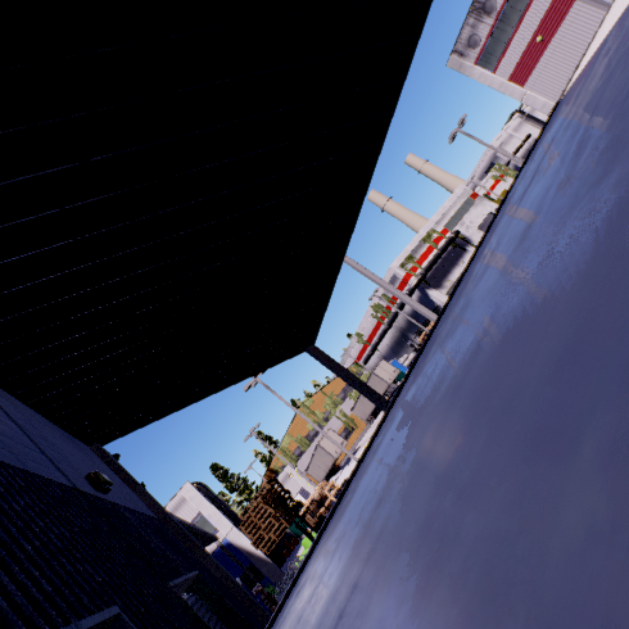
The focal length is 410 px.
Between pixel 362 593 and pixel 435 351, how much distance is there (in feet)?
5.59

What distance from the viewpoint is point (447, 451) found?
4.17 feet

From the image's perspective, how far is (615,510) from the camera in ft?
1.76

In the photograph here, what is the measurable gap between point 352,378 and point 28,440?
27.7 ft

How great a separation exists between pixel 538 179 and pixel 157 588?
4697mm

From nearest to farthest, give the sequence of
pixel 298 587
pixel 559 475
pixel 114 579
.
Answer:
pixel 559 475 → pixel 298 587 → pixel 114 579

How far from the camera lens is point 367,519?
1685mm

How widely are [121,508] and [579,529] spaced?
6.73 m

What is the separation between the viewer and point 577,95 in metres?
3.87

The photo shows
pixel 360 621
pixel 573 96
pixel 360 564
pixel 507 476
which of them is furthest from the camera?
pixel 573 96

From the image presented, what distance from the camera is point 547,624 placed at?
0.52 meters

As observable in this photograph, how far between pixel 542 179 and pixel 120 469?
1005 centimetres

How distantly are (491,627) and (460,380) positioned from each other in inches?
43.0

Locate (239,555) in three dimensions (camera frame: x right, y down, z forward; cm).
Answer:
(-574, 1803, 3001)

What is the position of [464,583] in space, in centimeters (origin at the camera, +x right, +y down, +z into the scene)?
(26, 48, 74)

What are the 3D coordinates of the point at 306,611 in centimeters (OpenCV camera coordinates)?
(-4, 126, 172)

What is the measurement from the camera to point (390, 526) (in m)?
1.34

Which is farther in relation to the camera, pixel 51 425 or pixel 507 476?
pixel 51 425

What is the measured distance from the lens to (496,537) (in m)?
0.74

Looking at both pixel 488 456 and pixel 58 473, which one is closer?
pixel 488 456

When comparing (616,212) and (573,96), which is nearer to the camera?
(616,212)

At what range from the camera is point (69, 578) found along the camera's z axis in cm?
228

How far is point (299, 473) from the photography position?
4066cm
